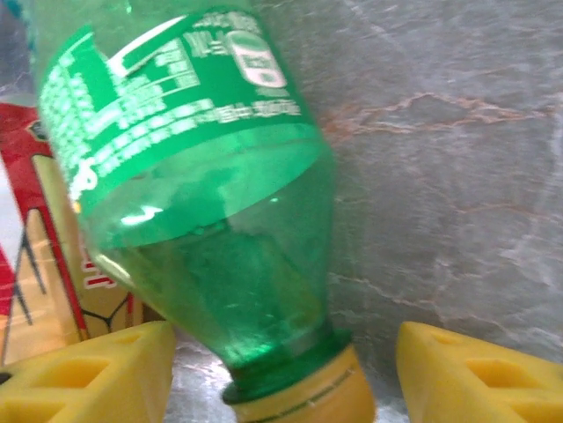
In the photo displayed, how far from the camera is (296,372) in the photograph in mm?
70

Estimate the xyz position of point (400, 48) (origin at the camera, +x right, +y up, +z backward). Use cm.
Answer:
(3.5, 4.8, -10.3)

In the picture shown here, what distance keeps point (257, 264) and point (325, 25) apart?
86 mm

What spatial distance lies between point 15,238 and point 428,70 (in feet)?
0.386

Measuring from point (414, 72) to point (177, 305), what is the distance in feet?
0.297

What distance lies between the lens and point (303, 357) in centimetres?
7.1

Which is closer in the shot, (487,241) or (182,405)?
(487,241)

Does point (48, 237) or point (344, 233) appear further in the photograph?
point (344, 233)

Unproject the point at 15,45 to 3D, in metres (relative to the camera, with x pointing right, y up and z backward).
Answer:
(-0.128, 0.078, -0.162)

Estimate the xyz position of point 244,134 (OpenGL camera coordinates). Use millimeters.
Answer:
(-8, 14, -63)

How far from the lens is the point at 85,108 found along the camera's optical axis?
0.065 metres

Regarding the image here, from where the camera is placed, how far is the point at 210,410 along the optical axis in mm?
120

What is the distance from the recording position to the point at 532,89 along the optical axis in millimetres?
91

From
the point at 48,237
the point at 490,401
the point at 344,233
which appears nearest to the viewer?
the point at 490,401

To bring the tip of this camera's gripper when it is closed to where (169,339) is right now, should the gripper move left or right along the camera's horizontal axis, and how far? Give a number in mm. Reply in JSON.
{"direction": "left", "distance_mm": 31}

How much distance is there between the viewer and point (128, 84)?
63 mm

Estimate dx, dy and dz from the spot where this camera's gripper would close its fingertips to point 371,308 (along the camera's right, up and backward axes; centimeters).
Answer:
(2.6, 0.5, -1.0)

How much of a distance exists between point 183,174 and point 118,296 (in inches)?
2.21

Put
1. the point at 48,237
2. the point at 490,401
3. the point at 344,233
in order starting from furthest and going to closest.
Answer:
the point at 344,233 → the point at 48,237 → the point at 490,401

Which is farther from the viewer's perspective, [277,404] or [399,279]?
[399,279]

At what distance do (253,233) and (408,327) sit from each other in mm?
50

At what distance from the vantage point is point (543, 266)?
89 millimetres

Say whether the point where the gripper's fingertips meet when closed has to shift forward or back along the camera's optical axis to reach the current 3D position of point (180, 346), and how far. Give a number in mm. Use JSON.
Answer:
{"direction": "forward", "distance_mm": 31}

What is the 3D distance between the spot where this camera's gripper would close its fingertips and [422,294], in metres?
0.041

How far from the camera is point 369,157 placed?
0.105 meters

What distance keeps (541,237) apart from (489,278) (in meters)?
0.017

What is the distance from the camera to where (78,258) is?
3.49 inches
